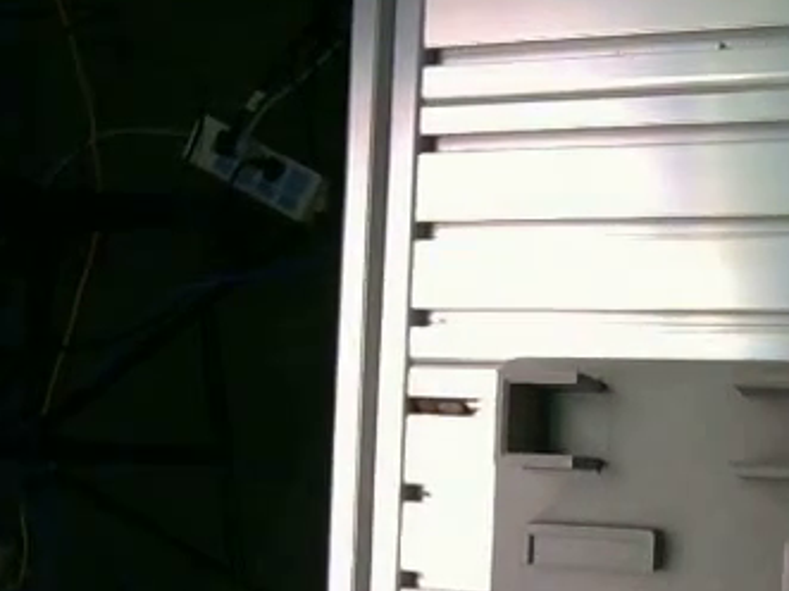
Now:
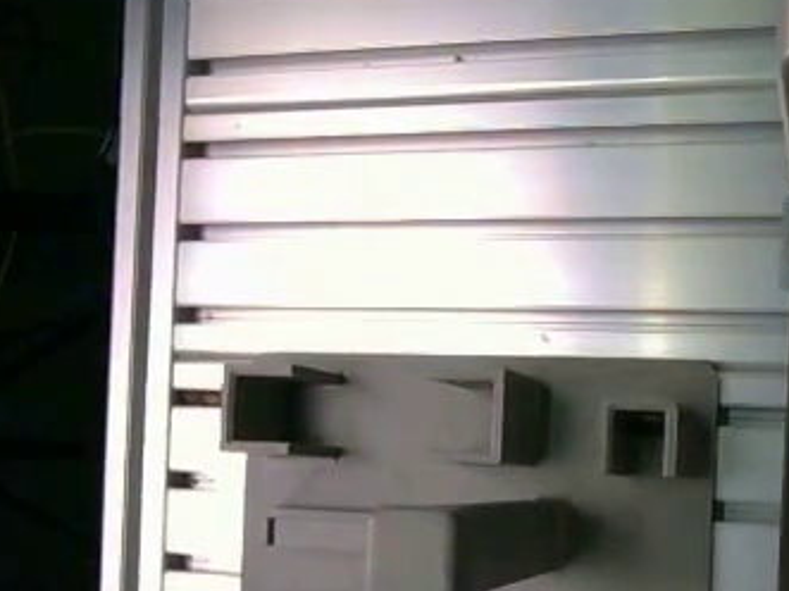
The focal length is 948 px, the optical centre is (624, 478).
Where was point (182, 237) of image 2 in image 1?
[416, 235]
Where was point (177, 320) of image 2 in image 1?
[412, 323]
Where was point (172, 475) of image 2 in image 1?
[406, 487]
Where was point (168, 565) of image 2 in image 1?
[401, 584]
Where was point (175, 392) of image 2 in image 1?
[409, 399]
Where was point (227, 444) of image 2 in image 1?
[501, 455]
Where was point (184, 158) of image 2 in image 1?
[419, 152]
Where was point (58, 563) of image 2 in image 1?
[143, 568]
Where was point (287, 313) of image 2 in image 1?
[534, 317]
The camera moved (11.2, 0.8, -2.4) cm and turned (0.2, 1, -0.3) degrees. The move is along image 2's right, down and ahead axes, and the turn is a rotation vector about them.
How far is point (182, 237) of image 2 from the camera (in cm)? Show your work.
Match in image 1: (416, 235)
Lens distortion: small
With the camera's turn undone = (416, 235) rotated by (-0.2, -1, 0.3) degrees = (400, 236)
Disparity in x = 400 - 182 = 218 px
Pixels from centre = 400 - 624 = -224 px
Depth = (focal length * move right - pixels from centre * move ahead) / disparity = (948 * 11.2 - (-224) * (-2.4)) / 218 = (10617.6 - 537.6) / 218 = 10080 / 218 = 46.2 cm
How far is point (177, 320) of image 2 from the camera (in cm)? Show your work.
Match in image 1: (412, 323)
Lens distortion: small
With the camera's turn undone = (412, 323) rotated by (-0.2, -1, 0.3) degrees = (395, 325)
Disparity in x = 395 - 177 = 218 px
Pixels from centre = 395 - 624 = -229 px
Depth = (focal length * move right - pixels from centre * move ahead) / disparity = (948 * 11.2 - (-229) * (-2.4)) / 218 = (10617.6 - 549.6) / 218 = 10068 / 218 = 46.2 cm
